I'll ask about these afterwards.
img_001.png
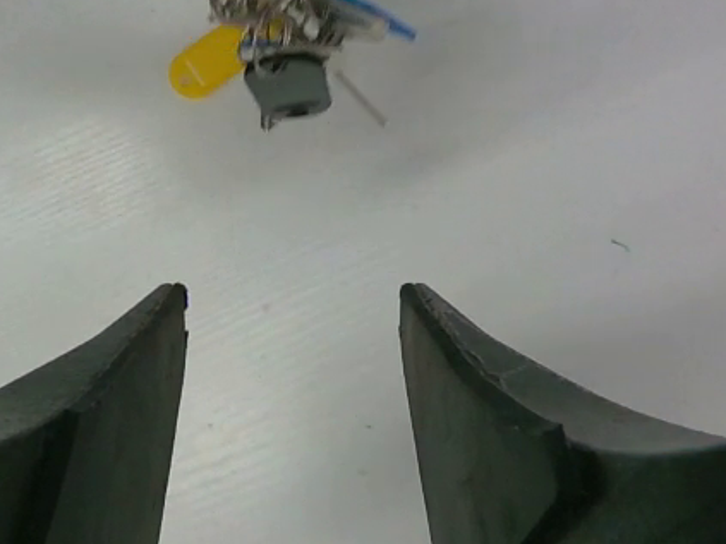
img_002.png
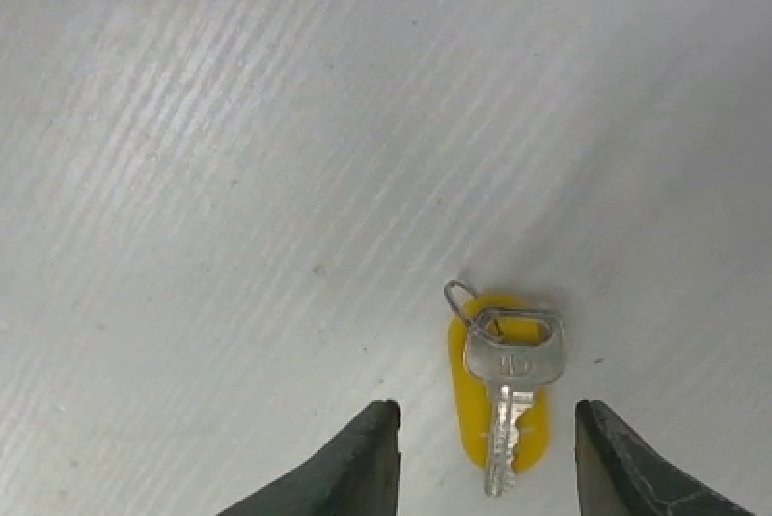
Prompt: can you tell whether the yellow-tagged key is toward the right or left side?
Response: right

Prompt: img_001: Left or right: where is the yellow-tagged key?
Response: left

